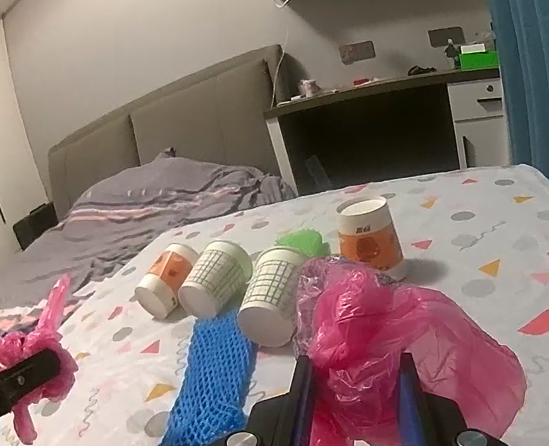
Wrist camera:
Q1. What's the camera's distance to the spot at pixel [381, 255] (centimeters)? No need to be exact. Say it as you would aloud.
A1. thirty-six centimetres

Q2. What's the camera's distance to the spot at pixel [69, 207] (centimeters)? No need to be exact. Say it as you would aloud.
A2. two hundred thirty-nine centimetres

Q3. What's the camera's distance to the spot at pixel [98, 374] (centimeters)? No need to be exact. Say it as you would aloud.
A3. thirty-nine centimetres

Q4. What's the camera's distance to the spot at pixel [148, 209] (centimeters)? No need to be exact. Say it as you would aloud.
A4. one hundred seventy-three centimetres

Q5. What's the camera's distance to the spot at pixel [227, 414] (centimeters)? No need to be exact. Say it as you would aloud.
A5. twenty-six centimetres

